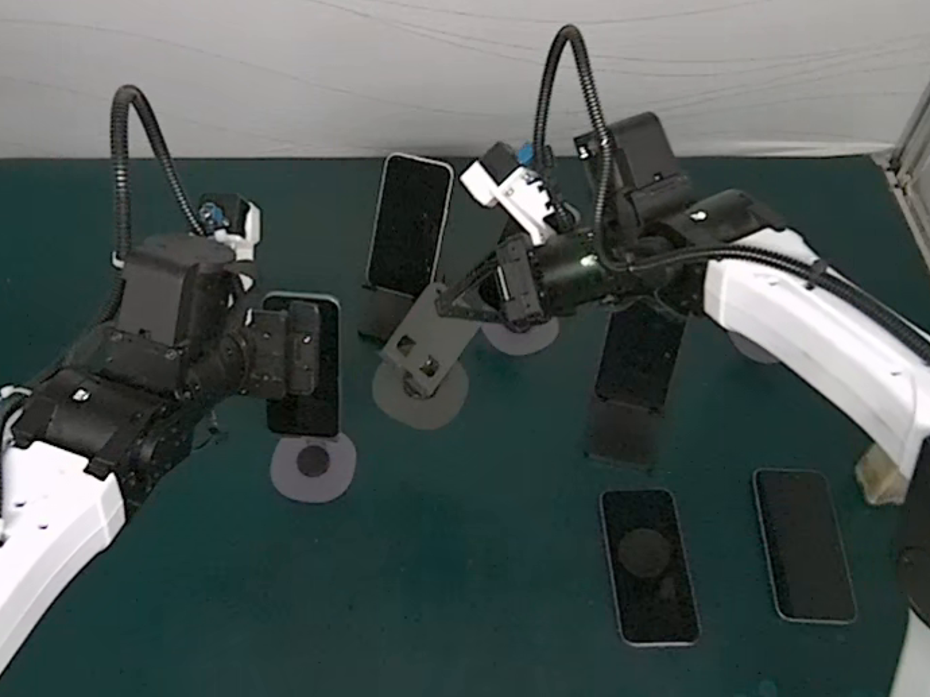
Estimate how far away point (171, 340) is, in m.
0.59
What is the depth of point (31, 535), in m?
0.49
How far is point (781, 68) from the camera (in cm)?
117.5
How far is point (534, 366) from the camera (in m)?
1.09
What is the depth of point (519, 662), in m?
0.86
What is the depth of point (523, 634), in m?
0.86
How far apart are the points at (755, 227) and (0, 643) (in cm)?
50.5
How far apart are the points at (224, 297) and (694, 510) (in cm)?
54.7
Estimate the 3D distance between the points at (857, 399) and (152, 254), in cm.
41.8
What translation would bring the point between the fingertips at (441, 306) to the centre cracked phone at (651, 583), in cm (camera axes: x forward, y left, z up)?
7.3, -19.5, -25.7
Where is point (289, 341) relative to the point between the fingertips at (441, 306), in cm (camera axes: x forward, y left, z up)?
-10.1, 11.6, -2.0
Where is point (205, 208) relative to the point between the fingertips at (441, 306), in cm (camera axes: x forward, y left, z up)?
-14.6, 16.9, 7.6
